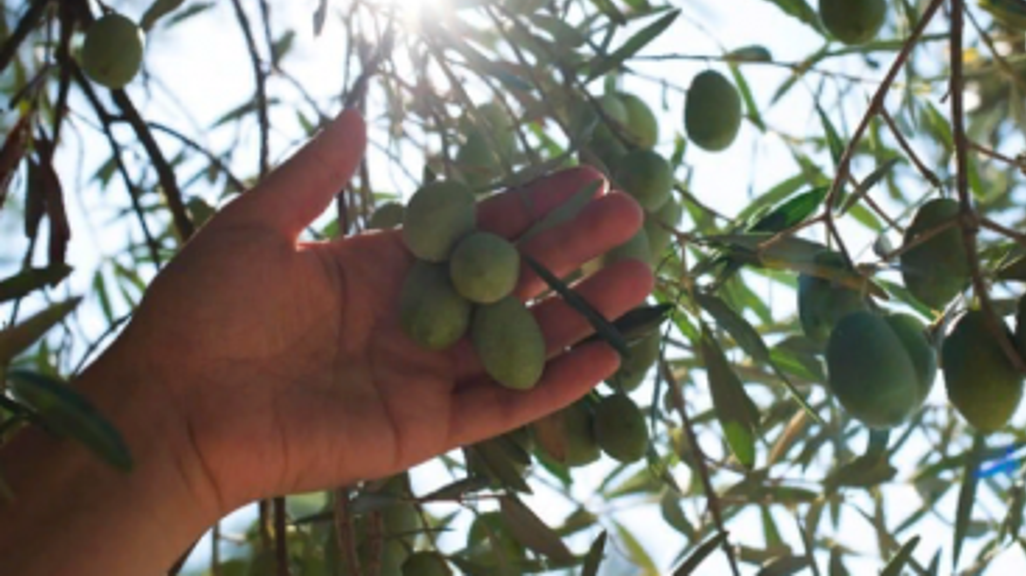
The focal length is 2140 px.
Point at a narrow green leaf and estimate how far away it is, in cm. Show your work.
Position in the image: (731, 401)
Opposite edges: (703, 328), (750, 465)
Size in pixels = √((750 - 703)² + (465 - 328)²) = 145 px
True size ≈ 3.9 cm
Depth = focal length · true size / size in pixels = 2140 · 3.9 / 145 = 57.6 cm
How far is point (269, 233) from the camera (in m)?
0.552
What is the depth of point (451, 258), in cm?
52.3
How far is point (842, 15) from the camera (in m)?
0.572
